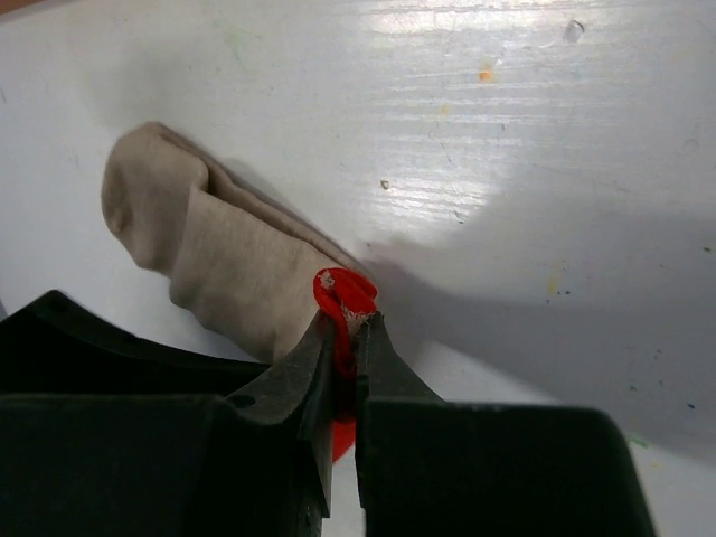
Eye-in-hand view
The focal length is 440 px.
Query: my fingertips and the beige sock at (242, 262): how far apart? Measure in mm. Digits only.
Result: 56
